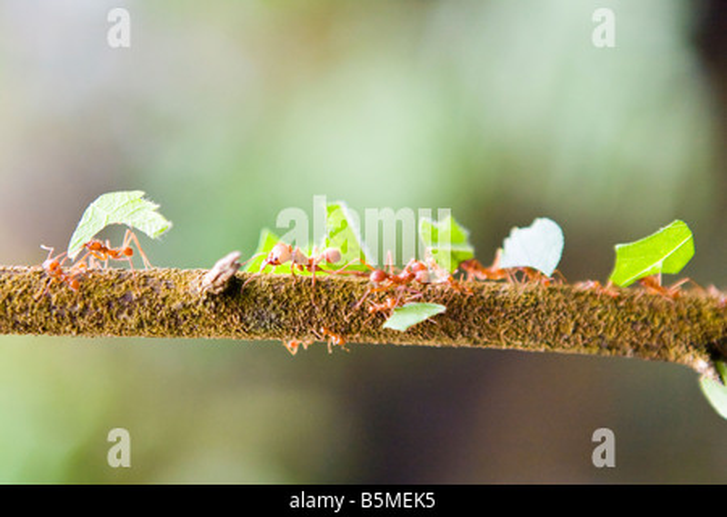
the red ant at (298, 259) camera distance (cm) ... 11.3
the spot at pixel (613, 298) camera distance (cm) ... 11.0
the leafcutter ant at (117, 251) camera distance (cm) ... 11.9
the ant at (504, 273) camera distance (cm) ... 11.8
the spot at pixel (365, 332) camera distance (cm) ... 11.0
the spot at pixel (391, 291) camera distance (cm) ... 10.9
depth at the spot at pixel (445, 304) (cm) ... 10.9
d(the red ant at (298, 259), the ant at (504, 273)) (cm) ... 2.6
